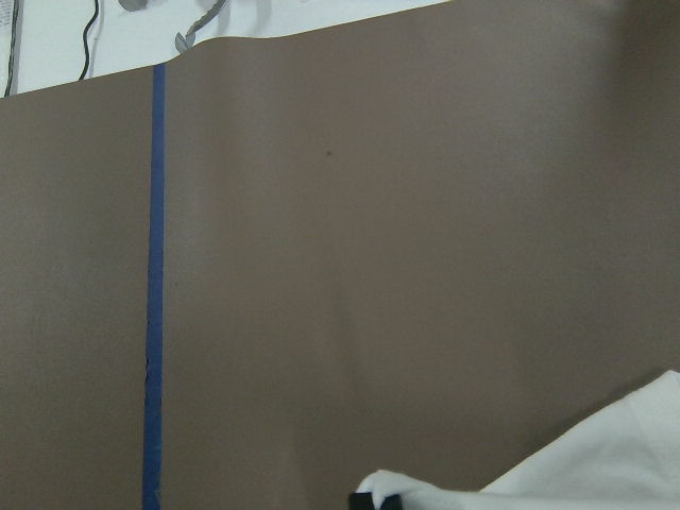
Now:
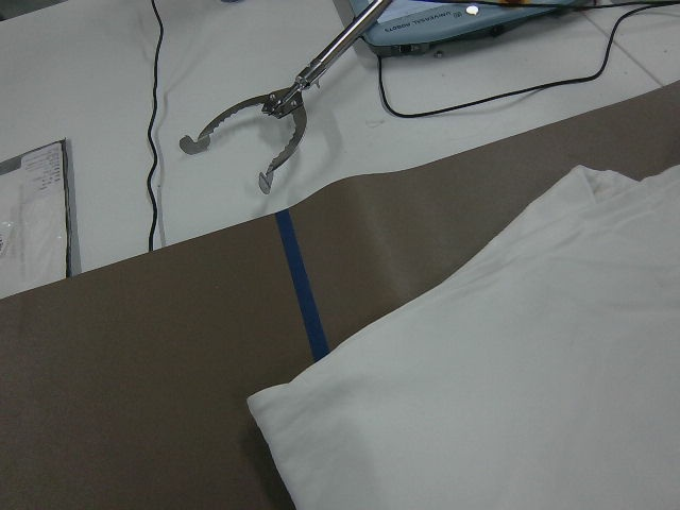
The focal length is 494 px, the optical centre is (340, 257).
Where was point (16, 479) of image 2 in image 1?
out of view
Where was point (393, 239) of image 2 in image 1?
[246, 99]
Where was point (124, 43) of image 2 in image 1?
out of view
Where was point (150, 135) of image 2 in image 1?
out of view
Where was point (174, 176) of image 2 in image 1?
[111, 31]
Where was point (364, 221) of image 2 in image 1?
[226, 80]
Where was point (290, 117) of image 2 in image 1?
out of view
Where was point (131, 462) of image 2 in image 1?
out of view
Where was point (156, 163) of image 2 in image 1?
[96, 16]
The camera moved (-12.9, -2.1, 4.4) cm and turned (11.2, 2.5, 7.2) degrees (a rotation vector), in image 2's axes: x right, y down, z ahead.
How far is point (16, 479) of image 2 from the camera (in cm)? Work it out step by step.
Same point in image 1: out of view, so can't triangulate
Estimated depth ≈ 27.8 cm
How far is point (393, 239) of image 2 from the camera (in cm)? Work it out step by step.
Same point in image 1: (246, 99)
Lens distortion: small
Corrected for the turn = (246, 99) rotated by (-11.2, -2.5, -7.2) degrees = (215, 213)
Parallax in x = 215 − 393 = -178 px
Pixels from centre = 215 − 340 = -125 px
Depth = (focal length × move right − pixels from centre × move ahead) ÷ parallax = (494 × (-12.9) − (-125) × 4.4) ÷ (-178) = (-6372.6 − (-550)) ÷ (-178) = -5822.6 ÷ (-178) = 32.7 cm
